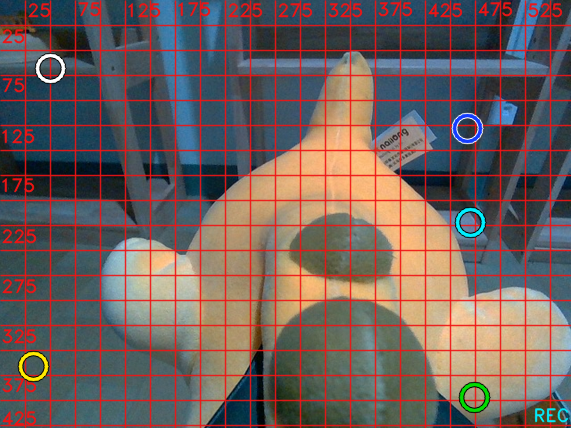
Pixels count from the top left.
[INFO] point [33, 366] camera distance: 69.6 centimetres
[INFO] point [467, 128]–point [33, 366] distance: 128.0 centimetres
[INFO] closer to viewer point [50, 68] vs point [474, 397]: point [474, 397]
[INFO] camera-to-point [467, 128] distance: 110.6 centimetres
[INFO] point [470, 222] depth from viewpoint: 100.6 centimetres
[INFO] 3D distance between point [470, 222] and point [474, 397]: 100.6 centimetres
